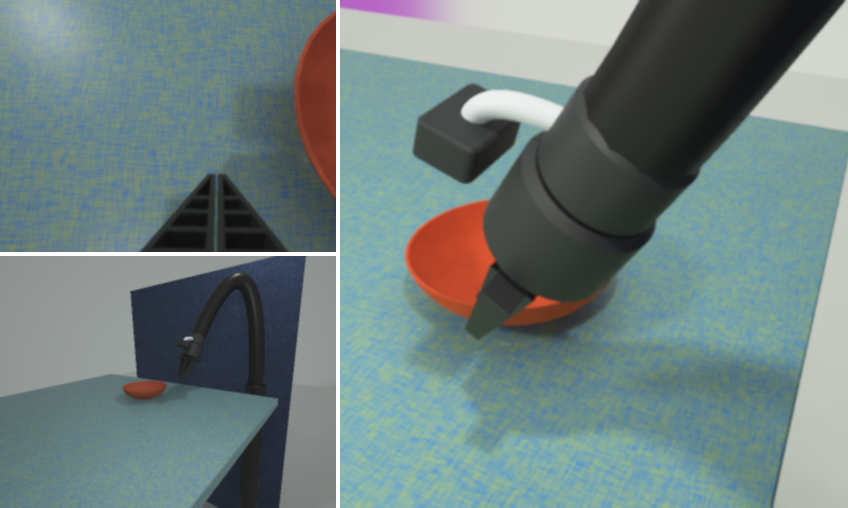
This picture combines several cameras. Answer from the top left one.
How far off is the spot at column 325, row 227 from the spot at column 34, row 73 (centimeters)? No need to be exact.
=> About 25 centimeters
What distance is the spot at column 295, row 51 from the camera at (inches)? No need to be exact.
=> About 9 inches
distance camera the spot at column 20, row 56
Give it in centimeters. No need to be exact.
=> About 25 centimeters
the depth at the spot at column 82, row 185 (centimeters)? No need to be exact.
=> About 21 centimeters
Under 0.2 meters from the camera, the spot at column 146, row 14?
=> No
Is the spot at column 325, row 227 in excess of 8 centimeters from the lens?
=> Yes
